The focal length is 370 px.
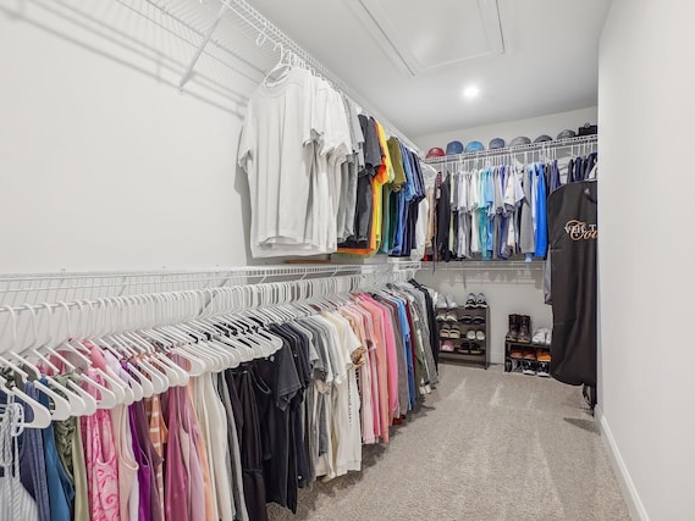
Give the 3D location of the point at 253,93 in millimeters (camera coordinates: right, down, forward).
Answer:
(-587, -1046, 2311)

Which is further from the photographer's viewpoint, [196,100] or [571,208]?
[571,208]

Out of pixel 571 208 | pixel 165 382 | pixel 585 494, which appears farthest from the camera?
pixel 571 208

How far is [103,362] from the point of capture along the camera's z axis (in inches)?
45.2

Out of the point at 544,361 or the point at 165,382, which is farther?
the point at 544,361

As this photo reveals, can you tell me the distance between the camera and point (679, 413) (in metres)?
1.22

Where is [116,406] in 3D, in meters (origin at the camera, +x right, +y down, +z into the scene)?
(-0.68, 0.43, 1.09)

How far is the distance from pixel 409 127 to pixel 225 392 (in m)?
4.07

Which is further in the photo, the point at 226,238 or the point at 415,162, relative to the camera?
the point at 415,162

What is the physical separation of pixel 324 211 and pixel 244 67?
1.16 metres

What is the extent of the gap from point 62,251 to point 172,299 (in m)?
0.44

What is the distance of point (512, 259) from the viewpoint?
4326mm

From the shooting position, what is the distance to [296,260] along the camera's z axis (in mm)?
2750

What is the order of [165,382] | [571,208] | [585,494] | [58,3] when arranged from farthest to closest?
[571,208]
[585,494]
[58,3]
[165,382]

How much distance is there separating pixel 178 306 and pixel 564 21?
3.03 metres

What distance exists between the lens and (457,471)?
2187 millimetres

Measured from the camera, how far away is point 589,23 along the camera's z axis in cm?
253

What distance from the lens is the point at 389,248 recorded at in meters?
2.81

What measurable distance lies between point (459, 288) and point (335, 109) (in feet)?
10.8

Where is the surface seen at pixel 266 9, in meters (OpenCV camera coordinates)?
(-0.52, -1.63, 2.40)

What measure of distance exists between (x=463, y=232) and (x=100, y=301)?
11.8ft

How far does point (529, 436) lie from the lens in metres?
2.60

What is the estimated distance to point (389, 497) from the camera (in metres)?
1.97
